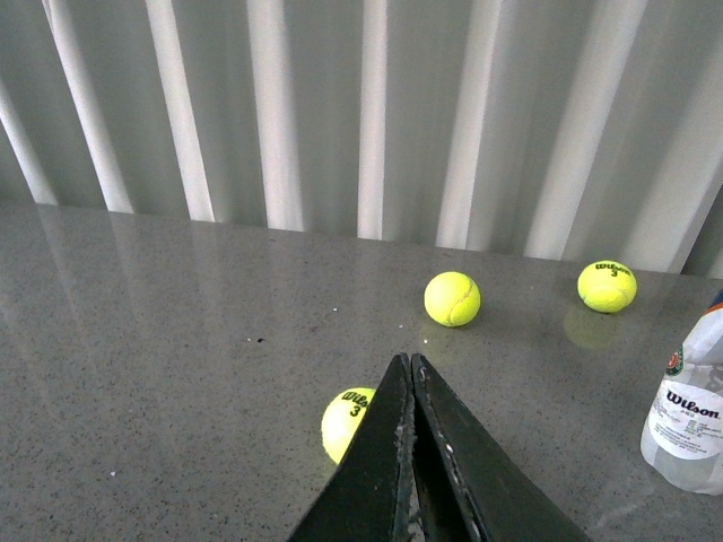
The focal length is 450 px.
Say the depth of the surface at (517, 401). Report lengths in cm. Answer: Approximately 45.8cm
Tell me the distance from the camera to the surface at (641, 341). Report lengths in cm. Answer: Approximately 55.3cm
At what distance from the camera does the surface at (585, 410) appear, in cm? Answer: Approximately 45.2cm
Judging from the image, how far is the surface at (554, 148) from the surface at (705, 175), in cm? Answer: Approximately 20.2cm
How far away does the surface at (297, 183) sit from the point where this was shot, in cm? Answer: Approximately 72.9cm
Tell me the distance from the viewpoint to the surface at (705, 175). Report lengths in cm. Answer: Approximately 60.7cm
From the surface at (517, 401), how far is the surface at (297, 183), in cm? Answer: Approximately 46.9cm
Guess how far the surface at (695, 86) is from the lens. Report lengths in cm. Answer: Approximately 56.1cm
